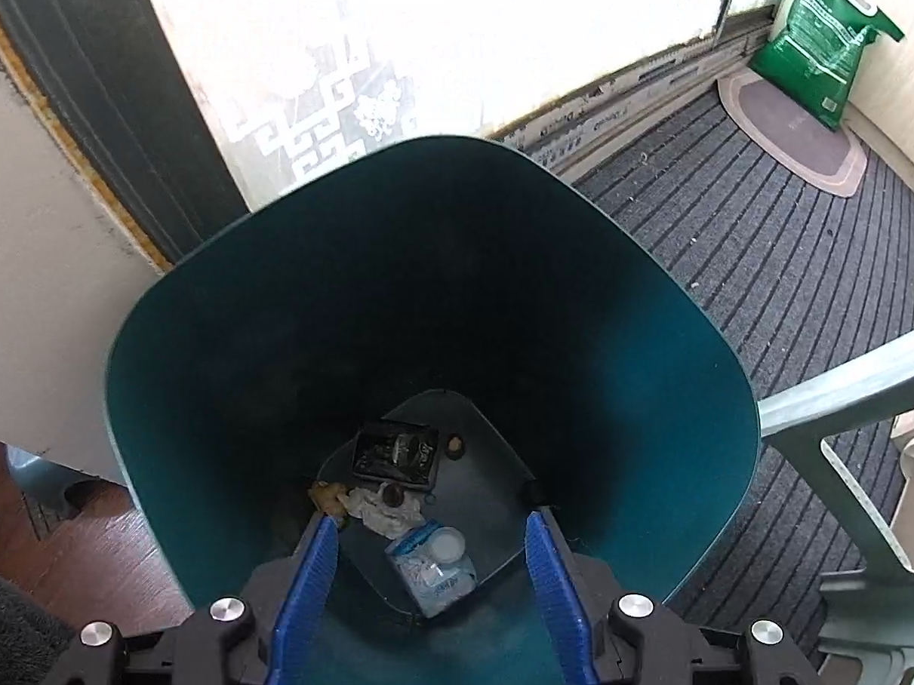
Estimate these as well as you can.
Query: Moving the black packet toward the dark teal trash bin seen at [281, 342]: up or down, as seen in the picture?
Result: Up
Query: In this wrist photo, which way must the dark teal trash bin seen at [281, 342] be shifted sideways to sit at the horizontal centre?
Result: Right
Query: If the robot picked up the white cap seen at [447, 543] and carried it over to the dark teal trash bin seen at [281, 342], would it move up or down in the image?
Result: Up
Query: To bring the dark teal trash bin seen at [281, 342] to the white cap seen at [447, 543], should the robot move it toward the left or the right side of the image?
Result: Right
